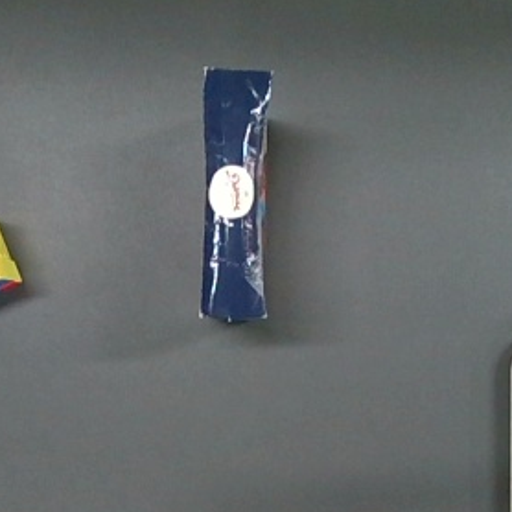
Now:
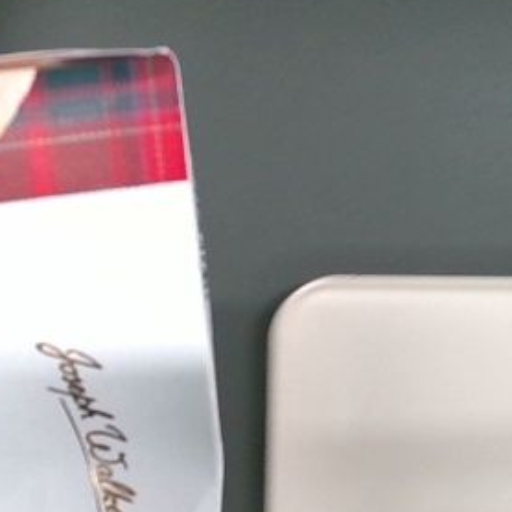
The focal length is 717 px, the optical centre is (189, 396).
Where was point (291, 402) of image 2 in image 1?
out of view
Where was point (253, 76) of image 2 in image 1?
[490, 194]
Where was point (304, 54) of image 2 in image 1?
out of view
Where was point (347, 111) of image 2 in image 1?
out of view
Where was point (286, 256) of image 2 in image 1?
out of view
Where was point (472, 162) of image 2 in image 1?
out of view
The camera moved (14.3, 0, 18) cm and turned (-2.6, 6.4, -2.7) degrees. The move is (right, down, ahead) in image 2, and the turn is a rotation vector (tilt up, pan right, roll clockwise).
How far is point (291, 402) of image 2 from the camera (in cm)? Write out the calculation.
In image 1: out of view, so can't triangulate
Estimated depth ≈ 40.9 cm
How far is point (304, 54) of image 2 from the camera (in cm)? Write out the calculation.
In image 1: out of view, so can't triangulate
Estimated depth ≈ 38.1 cm
